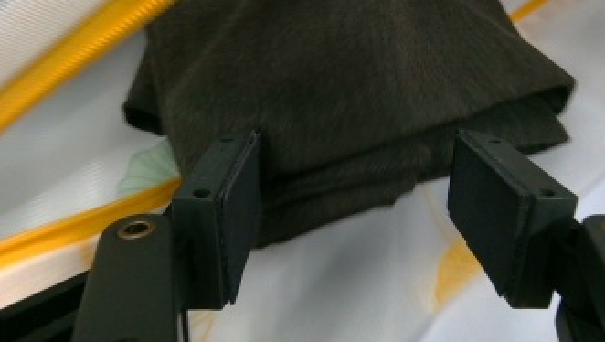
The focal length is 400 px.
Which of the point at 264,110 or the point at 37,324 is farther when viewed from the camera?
the point at 264,110

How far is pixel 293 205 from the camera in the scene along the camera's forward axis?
121 millimetres

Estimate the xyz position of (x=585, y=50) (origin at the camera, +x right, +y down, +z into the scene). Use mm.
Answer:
(152, -65, 199)

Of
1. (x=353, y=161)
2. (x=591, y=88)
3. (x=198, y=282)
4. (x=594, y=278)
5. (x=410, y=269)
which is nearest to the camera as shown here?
(x=594, y=278)

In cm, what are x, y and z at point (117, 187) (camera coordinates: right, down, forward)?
(-6.5, 0.6, 14.6)

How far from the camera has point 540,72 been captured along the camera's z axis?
0.152m

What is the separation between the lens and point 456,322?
134 millimetres

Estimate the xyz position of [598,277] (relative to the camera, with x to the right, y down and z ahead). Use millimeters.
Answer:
(46, 17, 59)

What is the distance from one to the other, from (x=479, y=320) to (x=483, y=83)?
3.34 inches

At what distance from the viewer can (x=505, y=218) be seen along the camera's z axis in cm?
7.8

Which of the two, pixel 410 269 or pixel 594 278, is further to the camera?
pixel 410 269

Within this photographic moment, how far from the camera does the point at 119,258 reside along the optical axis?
2.59 inches

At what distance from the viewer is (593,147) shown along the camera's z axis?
0.172 metres

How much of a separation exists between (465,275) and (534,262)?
0.071m

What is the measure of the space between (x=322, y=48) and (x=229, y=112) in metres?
0.037

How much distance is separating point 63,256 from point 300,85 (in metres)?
0.095

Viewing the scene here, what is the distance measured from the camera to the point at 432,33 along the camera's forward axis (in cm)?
14.6

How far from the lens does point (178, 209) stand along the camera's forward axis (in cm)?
7.7

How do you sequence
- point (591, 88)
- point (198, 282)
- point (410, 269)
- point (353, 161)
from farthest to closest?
point (591, 88)
point (410, 269)
point (353, 161)
point (198, 282)

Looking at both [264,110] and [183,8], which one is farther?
[183,8]

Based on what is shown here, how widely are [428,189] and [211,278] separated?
9.6 centimetres

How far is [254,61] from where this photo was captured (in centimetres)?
12.9

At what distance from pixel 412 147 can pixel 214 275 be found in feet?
0.246
